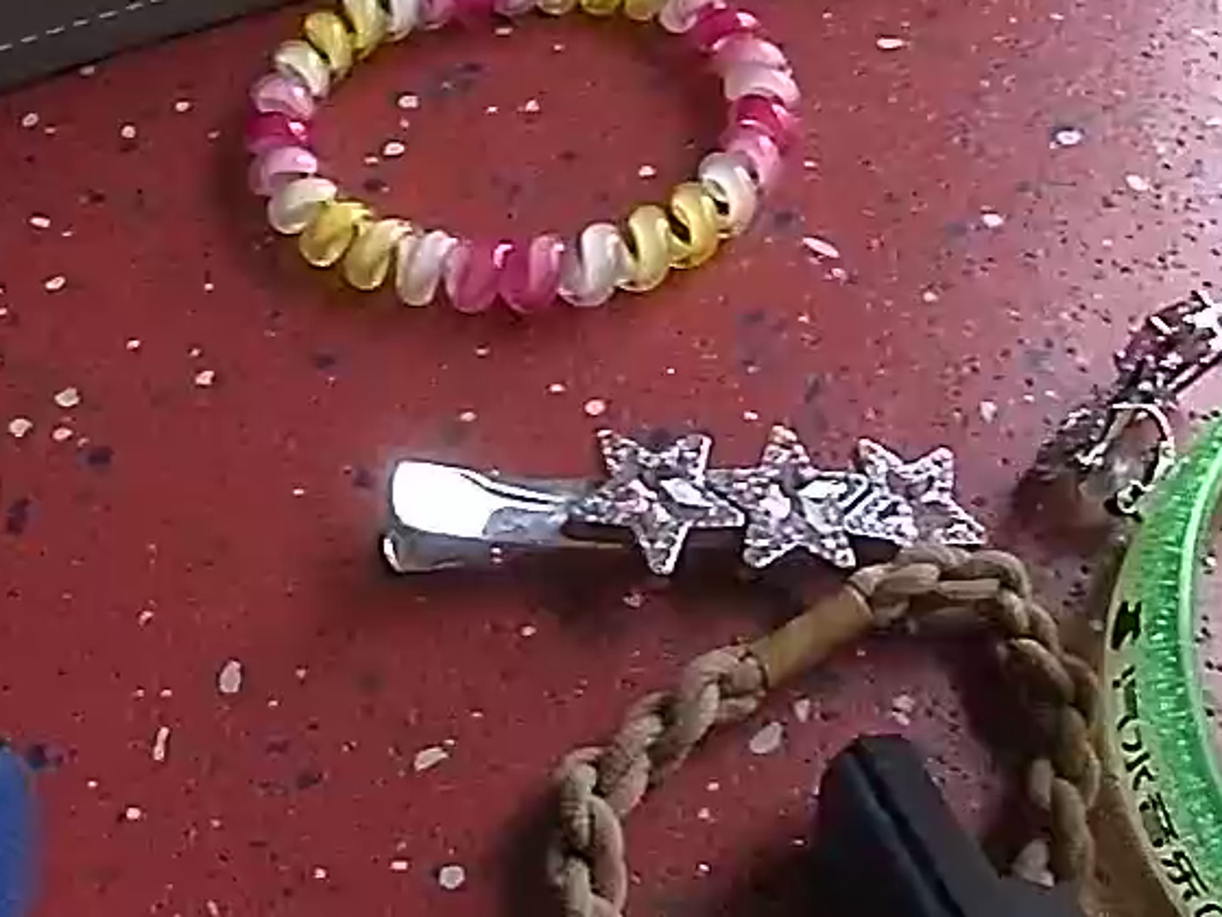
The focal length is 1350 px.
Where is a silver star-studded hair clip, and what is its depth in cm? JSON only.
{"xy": [655, 490], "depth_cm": 13.4}
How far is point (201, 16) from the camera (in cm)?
19.1
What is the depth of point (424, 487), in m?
0.137
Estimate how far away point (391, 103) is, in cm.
18.2
